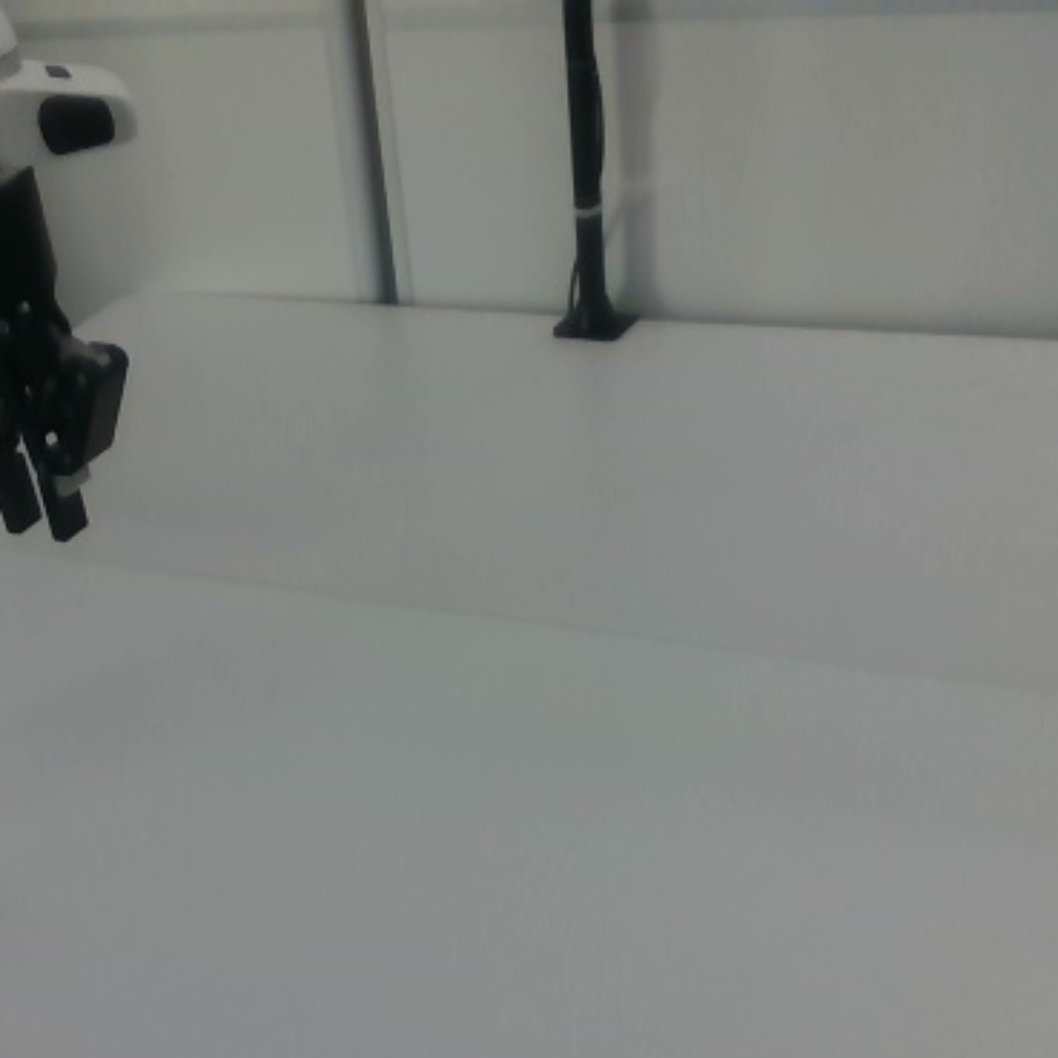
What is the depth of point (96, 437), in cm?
83.4
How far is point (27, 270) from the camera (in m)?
0.783
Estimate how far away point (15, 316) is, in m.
0.795
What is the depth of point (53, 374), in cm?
82.0
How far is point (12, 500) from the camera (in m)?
0.873
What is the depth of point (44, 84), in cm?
74.5
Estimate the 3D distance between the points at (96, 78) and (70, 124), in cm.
2.6
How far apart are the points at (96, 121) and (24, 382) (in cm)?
12.5
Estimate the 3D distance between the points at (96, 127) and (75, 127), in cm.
0.9
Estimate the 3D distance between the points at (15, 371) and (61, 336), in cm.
2.8
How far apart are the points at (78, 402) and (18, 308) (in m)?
0.050
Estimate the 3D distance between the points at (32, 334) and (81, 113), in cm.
10.1
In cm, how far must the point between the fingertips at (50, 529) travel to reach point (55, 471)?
4.9
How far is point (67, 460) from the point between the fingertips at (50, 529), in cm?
6.3
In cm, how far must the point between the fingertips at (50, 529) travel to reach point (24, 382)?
8.9
